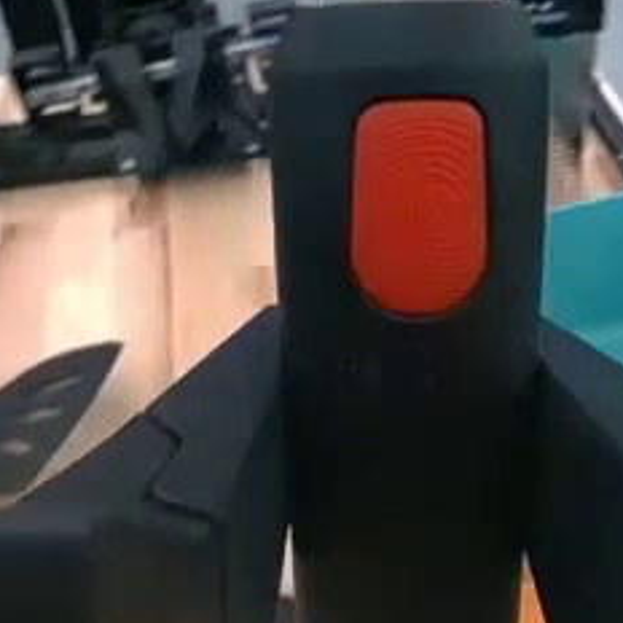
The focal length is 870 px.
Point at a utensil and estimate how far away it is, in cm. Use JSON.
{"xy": [12, 422], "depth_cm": 56.0}
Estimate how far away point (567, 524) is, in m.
0.082
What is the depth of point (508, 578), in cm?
9.4
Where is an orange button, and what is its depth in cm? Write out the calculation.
Location: (420, 181)
Edge pixels: (420, 100), (420, 315)
Apparent size = 315 - 100 = 215 px
True size ≈ 2.0 cm
Depth = focal length × true size / apparent size = 870 × 2.0 / 215 = 8.1 cm
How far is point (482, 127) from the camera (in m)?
0.079
